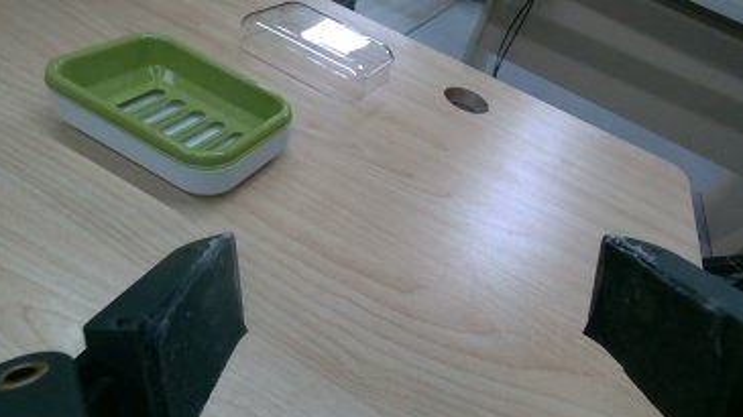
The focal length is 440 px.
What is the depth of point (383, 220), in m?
0.298
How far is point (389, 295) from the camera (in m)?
0.257
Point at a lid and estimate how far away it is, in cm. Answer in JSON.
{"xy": [302, 41], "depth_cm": 39.4}
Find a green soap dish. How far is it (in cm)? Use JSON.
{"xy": [145, 94], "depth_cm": 30.4}
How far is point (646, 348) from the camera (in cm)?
8.2
